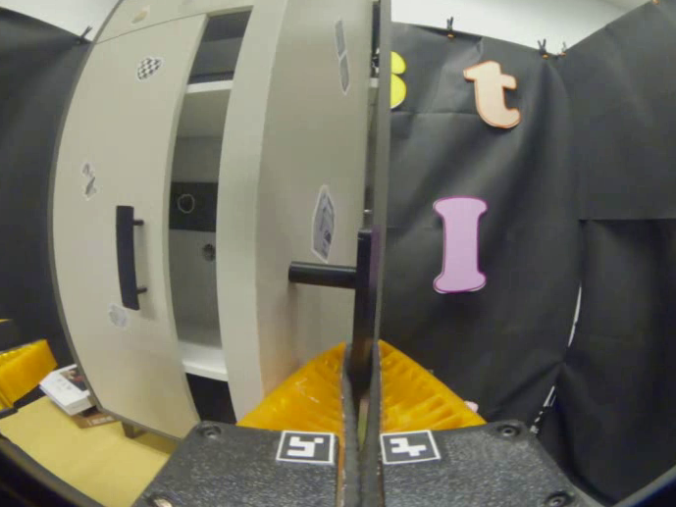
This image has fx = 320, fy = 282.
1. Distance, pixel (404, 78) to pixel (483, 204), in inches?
19.7in
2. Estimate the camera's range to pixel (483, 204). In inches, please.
32.3in
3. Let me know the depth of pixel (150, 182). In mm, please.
340mm
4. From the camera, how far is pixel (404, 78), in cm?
80.9cm
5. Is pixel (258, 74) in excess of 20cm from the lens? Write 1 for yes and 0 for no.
0
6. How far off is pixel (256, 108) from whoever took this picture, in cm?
10.5cm
